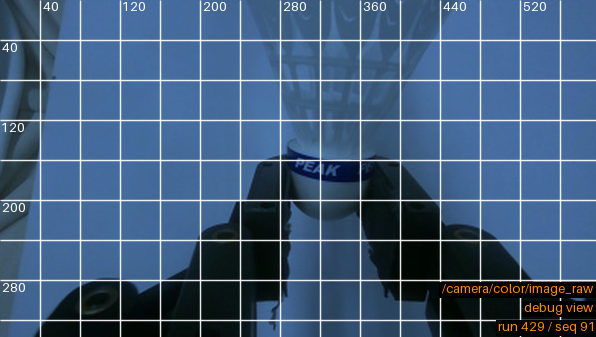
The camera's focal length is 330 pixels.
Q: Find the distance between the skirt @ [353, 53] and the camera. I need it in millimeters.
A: 67 mm
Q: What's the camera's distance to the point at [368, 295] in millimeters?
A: 176 mm
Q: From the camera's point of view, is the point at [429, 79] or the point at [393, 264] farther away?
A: the point at [429, 79]
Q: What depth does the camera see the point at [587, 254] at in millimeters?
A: 195 mm
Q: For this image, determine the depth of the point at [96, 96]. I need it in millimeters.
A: 187 mm
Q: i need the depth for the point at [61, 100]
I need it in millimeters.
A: 185 mm
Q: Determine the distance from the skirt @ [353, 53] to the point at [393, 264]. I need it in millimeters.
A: 46 mm
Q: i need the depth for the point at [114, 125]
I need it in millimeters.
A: 184 mm
